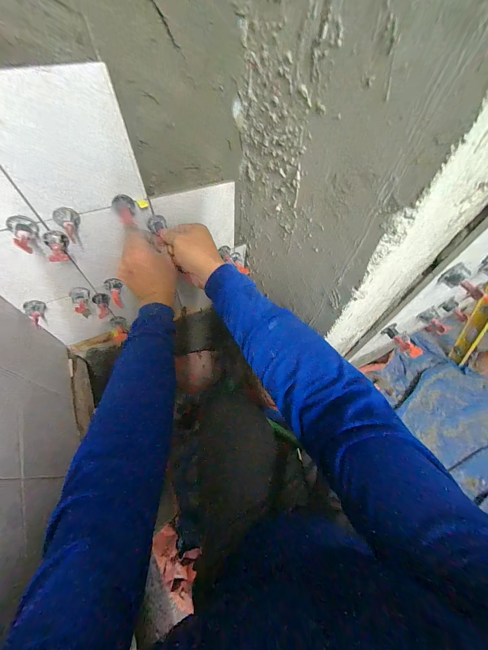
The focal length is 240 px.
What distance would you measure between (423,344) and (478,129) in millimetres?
1141

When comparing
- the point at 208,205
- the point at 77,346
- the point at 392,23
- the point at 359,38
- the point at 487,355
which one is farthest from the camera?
the point at 487,355

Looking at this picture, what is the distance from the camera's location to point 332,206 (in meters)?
0.277

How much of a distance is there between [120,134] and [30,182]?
0.128 metres

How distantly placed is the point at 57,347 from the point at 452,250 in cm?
68.5

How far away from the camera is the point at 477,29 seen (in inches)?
5.30

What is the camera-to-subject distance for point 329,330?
0.375 meters

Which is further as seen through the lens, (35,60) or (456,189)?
(35,60)

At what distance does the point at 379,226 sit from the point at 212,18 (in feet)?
1.032

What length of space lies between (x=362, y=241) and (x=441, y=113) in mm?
108

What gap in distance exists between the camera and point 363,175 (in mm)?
228

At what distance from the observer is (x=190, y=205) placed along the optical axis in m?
0.429

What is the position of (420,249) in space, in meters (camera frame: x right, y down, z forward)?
(0.196, -0.084, 0.270)

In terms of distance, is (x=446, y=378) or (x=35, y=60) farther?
(x=446, y=378)

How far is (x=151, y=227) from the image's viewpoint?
413mm

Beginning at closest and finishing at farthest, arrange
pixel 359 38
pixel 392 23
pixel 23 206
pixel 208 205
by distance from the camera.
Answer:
pixel 392 23 → pixel 359 38 → pixel 23 206 → pixel 208 205

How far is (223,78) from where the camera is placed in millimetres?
332

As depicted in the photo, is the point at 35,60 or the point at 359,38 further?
the point at 35,60

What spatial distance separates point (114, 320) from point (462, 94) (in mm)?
608

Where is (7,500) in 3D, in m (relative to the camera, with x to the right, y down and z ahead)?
(-0.275, 0.205, 0.282)

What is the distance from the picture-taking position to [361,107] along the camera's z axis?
8.17 inches

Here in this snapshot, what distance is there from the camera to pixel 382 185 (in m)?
0.215

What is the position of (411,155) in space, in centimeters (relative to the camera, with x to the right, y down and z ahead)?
(12.8, -12.9, 18.5)
